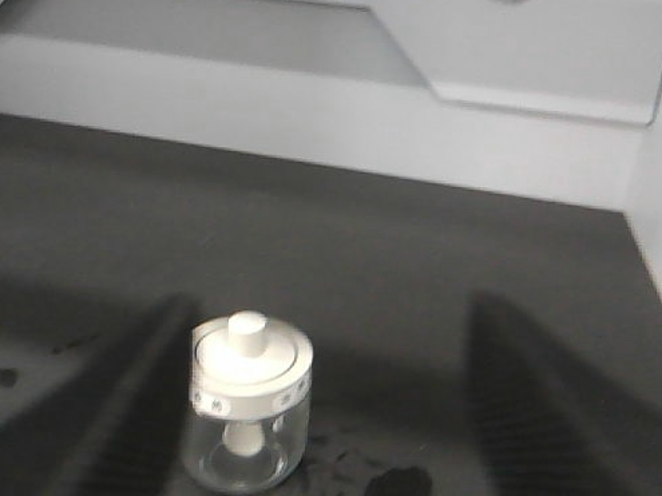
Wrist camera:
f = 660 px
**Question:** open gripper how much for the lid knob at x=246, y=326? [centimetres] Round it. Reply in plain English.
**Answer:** In reality, the lid knob at x=246, y=326 is 2cm wide.

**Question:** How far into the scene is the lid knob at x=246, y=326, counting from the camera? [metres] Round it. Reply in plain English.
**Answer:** Relative to the camera, the lid knob at x=246, y=326 sits at a depth of 0.40m.

